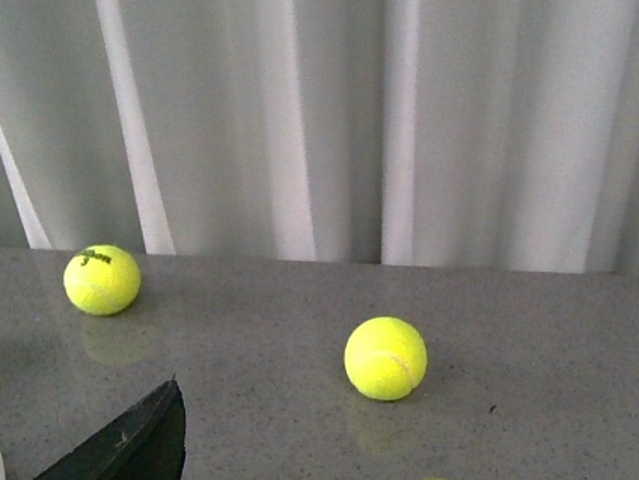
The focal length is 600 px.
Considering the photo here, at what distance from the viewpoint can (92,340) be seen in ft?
1.922

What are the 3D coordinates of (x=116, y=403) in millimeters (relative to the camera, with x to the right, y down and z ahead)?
(-167, 136, 506)

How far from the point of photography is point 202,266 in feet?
2.313

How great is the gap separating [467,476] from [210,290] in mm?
348

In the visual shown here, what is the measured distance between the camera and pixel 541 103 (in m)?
0.590

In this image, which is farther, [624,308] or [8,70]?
[8,70]

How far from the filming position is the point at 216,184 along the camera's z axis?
27.50 inches

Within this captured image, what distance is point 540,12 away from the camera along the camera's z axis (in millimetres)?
555

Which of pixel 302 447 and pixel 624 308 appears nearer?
pixel 302 447

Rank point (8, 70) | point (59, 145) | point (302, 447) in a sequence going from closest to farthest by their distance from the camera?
point (302, 447) < point (8, 70) < point (59, 145)

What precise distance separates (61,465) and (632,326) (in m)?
0.598

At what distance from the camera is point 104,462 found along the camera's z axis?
0.078 meters

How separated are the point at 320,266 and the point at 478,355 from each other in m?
0.227

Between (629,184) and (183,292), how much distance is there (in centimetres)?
50.3

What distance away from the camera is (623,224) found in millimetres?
667

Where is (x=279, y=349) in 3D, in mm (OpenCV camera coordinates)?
(-36, 101, 558)

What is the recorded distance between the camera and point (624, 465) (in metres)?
0.415

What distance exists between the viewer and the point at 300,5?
55.4cm

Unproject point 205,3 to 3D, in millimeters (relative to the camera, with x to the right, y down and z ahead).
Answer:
(-107, -225, 594)

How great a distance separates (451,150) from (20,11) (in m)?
0.446

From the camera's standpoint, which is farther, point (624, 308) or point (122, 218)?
point (122, 218)

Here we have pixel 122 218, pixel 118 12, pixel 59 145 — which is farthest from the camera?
pixel 122 218

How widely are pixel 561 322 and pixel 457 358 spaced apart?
0.127 meters
